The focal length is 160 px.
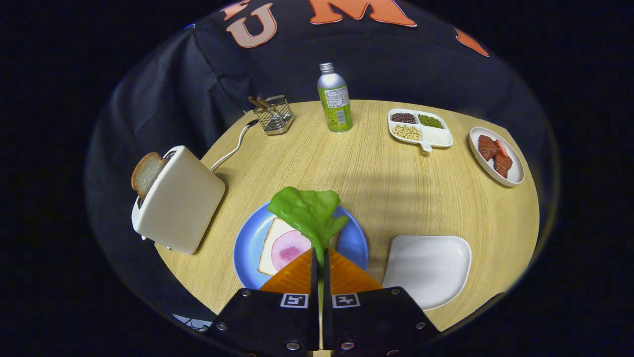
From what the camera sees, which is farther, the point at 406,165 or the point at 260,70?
the point at 260,70

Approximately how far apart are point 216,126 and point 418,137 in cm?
104.5

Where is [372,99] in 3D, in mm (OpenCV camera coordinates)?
(195, -375, 519)

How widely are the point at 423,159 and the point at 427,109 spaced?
284 millimetres

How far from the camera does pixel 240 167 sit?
0.403 metres

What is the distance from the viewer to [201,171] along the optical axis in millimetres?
269

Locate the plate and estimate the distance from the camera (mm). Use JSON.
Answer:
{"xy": [248, 250], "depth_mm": 231}

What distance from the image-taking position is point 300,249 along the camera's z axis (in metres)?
0.207

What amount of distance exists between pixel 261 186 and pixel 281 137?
0.624 feet

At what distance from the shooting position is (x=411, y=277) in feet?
0.527

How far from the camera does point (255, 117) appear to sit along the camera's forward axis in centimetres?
58.6

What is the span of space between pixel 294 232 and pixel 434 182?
0.258m

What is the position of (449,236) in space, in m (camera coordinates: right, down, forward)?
(0.193, 0.089, 0.176)

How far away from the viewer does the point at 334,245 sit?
207 mm

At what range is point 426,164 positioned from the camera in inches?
10.65

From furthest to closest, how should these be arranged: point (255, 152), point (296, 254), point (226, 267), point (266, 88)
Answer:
1. point (266, 88)
2. point (255, 152)
3. point (226, 267)
4. point (296, 254)

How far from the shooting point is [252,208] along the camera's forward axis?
1.004 ft

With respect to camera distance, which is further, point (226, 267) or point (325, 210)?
point (226, 267)
